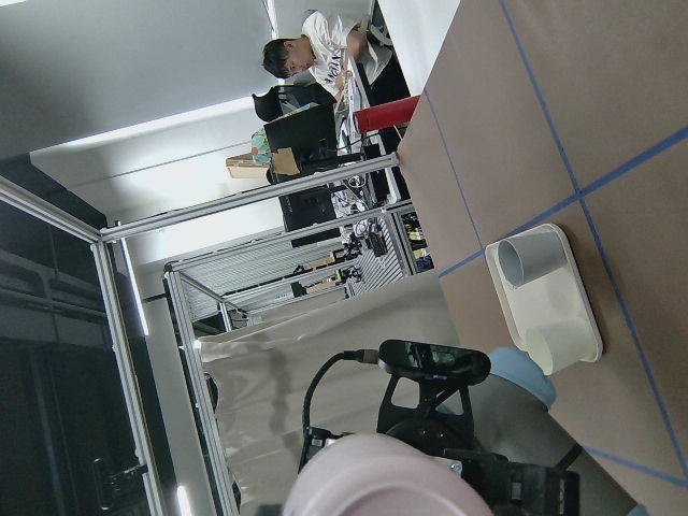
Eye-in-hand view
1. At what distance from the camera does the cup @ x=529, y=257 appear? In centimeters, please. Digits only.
73.0
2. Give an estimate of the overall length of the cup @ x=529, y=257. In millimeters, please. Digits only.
94
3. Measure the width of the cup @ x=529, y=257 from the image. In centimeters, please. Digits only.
6.6
